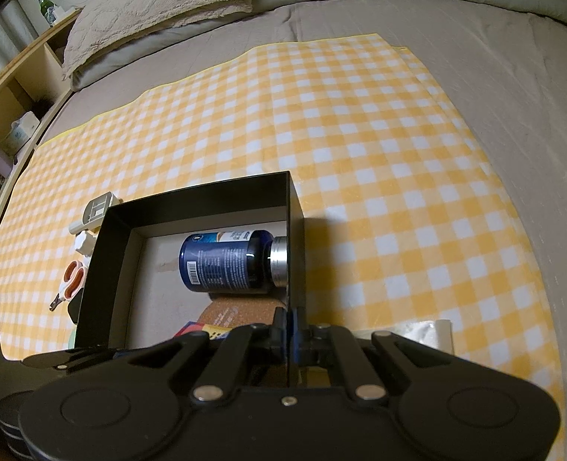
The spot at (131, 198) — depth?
0.380 metres
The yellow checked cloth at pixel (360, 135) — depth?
0.338 metres
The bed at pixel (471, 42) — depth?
0.450 metres
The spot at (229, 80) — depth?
0.481 metres
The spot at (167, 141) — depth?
0.429 metres
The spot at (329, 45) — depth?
0.497 metres
